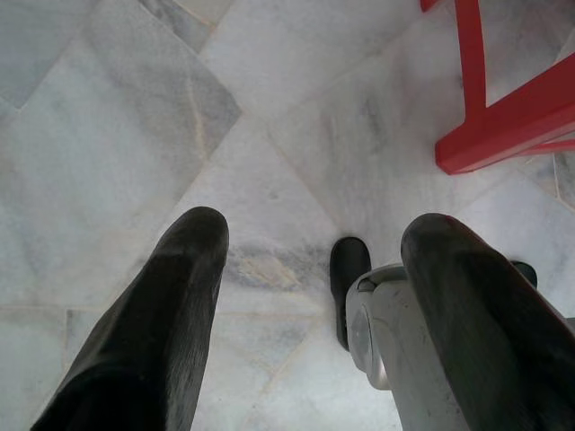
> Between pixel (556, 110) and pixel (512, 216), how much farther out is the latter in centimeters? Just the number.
25.0
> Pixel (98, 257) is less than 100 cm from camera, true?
yep
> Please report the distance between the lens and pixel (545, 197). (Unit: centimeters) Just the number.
62.8
